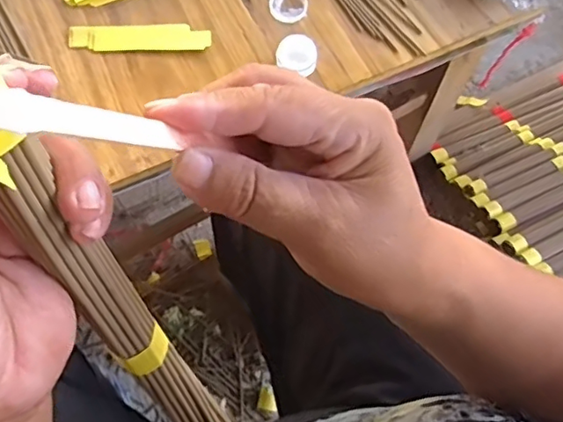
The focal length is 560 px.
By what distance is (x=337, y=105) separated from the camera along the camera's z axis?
19.0 cm

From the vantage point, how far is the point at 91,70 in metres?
0.507

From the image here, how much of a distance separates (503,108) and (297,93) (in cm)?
87.8

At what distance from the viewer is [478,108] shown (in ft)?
3.195

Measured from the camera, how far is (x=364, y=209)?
0.635 feet

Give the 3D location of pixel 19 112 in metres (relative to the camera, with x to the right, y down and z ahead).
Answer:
(-0.065, -0.025, 0.135)

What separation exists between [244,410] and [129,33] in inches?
21.42

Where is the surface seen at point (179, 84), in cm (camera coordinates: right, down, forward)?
(-9.5, -11.9, 50.7)

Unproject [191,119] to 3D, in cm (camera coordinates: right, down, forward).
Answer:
(-3.0, -3.1, 18.1)

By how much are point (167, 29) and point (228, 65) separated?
0.241 feet

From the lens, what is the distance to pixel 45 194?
0.177m

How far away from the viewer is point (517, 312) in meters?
0.257

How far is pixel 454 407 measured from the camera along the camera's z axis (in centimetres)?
30.1

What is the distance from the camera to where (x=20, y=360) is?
0.186 meters

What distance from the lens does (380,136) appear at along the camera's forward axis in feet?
0.634
